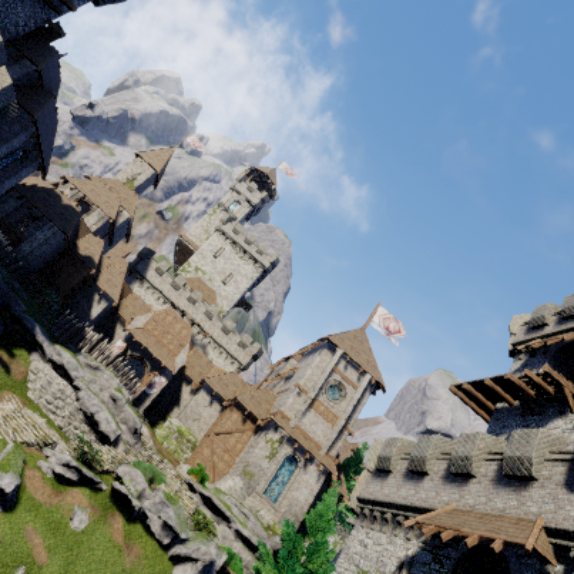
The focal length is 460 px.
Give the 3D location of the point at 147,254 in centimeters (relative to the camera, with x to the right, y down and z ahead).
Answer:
(-1936, -471, 6088)

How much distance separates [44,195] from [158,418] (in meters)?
23.2

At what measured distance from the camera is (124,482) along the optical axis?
2731 cm

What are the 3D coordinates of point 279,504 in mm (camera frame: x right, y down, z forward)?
(-832, 16580, 37803)

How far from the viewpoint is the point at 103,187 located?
4802 cm

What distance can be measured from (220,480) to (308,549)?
20.6m

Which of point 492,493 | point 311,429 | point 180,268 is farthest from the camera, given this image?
point 180,268

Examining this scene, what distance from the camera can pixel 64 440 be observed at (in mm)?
31115

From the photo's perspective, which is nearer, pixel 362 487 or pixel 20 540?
pixel 20 540

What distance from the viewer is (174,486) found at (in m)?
34.8

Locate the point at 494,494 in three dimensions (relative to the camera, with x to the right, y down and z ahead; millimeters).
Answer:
(7581, 7543, 18761)

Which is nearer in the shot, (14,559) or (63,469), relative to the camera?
(14,559)

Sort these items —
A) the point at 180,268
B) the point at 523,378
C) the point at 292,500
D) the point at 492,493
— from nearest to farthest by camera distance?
1. the point at 492,493
2. the point at 523,378
3. the point at 292,500
4. the point at 180,268

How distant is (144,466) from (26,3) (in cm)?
3104

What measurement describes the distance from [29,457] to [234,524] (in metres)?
15.4

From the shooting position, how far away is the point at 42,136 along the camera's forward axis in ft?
96.6

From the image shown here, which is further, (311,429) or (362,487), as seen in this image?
(311,429)

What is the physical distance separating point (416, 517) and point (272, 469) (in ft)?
65.8

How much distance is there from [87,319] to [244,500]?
823 inches

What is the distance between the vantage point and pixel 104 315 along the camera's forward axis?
4541 cm

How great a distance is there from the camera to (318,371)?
42.8 metres

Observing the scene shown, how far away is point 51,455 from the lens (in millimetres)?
26082

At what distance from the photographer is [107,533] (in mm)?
25201
